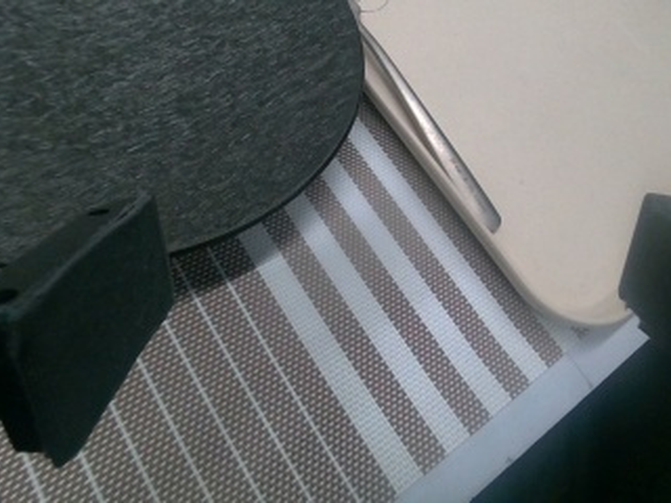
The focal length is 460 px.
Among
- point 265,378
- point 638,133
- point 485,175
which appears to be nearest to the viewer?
point 265,378

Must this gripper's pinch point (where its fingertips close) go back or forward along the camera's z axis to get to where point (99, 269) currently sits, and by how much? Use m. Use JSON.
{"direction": "back", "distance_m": 0.039}

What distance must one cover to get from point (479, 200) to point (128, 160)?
144 millimetres

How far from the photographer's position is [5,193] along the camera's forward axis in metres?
0.162

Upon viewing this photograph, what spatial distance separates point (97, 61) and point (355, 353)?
0.159 metres

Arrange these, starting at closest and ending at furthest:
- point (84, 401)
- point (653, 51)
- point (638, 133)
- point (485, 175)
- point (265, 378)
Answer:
point (84, 401)
point (265, 378)
point (485, 175)
point (638, 133)
point (653, 51)

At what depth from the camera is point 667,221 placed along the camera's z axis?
0.073m

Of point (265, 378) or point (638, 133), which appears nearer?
point (265, 378)

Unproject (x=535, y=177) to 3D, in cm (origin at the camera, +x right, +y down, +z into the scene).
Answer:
(9.8, -3.7, 21.7)

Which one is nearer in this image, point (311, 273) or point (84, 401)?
point (84, 401)

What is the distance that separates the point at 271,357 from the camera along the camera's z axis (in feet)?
0.541

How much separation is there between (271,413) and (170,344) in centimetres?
4.2

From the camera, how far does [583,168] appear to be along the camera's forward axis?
0.224 meters

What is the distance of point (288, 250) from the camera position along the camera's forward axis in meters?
0.183

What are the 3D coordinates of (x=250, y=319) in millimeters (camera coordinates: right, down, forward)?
(-31, 25, 169)

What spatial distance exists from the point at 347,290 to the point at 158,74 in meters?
0.121

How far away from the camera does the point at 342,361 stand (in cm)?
16.8

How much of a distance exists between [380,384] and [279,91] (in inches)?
5.00

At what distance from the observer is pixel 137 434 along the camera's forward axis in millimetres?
149

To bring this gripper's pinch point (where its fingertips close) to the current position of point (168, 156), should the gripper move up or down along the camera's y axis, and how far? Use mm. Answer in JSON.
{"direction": "up", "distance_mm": 32}

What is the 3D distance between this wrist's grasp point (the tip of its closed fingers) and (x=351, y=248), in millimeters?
81

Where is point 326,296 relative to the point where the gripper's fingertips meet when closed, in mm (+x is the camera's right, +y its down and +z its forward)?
(-16, 22, 70)

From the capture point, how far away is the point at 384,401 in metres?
0.164

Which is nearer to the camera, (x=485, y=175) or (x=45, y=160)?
(x=45, y=160)

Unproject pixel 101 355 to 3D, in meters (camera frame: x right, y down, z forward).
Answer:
(-0.035, 0.015, 0.070)

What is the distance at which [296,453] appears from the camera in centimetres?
15.3

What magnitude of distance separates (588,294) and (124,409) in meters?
0.188
